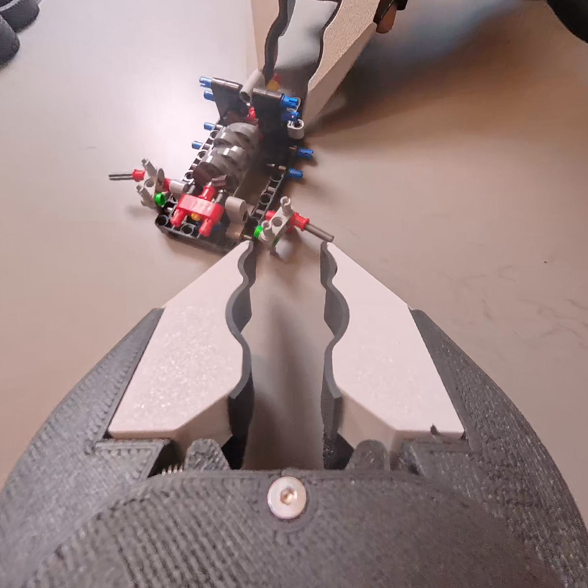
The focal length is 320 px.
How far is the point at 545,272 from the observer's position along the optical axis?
160mm

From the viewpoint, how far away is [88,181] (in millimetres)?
200

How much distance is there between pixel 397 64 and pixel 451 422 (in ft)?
0.77

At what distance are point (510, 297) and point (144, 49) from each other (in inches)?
11.80

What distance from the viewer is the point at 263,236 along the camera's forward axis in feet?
0.53

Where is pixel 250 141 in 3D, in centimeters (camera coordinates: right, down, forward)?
(-2.3, -8.1, 16.6)

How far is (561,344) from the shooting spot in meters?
0.15

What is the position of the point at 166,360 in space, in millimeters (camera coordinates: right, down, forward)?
(-31, 16, 78)

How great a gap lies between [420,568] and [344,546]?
0.033 ft

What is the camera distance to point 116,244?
0.18m

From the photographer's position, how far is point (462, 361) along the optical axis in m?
0.08

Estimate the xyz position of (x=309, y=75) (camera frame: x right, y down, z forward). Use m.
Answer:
(0.010, -0.150, 0.214)

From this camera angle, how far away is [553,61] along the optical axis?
20.0 centimetres

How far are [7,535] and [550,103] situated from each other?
28.6cm

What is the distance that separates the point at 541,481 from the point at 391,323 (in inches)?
1.71

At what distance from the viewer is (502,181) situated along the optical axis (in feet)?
0.58

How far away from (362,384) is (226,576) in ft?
0.14

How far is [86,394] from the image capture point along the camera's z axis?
2.78 inches
